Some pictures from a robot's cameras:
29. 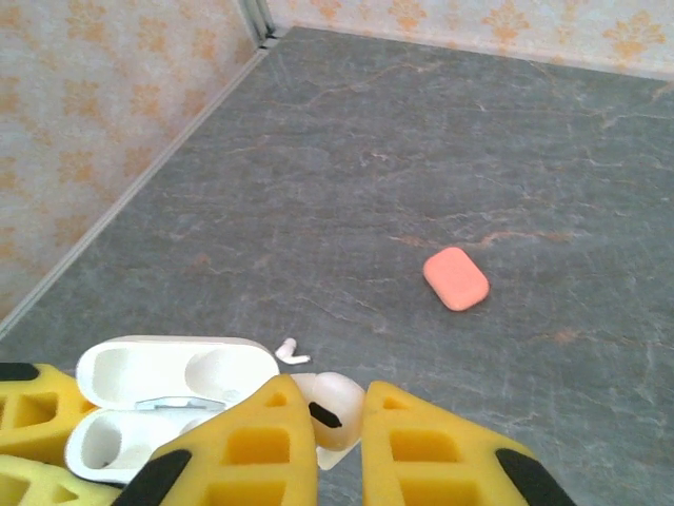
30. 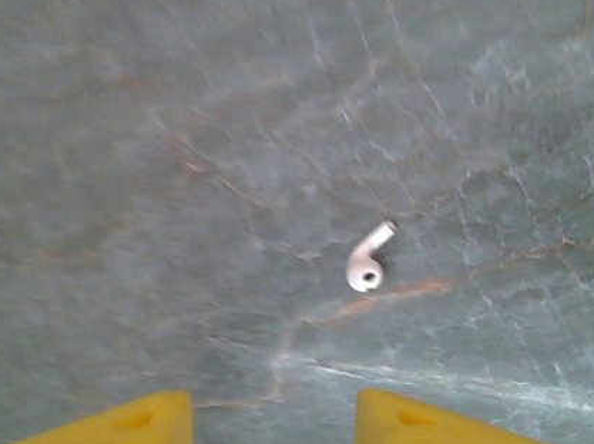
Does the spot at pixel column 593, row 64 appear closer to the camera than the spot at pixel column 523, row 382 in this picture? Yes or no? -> yes
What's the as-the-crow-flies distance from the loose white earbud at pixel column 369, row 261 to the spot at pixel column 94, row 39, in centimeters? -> 19 cm
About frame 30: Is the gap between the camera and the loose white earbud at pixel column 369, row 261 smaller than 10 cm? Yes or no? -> no
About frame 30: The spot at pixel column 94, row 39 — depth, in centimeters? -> 29 cm
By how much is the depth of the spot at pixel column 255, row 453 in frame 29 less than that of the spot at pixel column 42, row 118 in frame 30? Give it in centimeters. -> 24 cm
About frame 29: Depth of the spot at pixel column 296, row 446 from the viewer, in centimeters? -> 7 cm
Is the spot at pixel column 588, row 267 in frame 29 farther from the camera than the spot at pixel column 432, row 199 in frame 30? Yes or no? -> yes
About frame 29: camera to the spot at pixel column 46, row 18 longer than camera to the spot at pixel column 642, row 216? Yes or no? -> yes
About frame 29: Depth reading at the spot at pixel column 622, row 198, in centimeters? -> 40 cm
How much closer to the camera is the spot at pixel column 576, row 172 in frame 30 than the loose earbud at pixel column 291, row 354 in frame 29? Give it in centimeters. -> 18 cm
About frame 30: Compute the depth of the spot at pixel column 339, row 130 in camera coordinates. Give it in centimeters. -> 25 cm
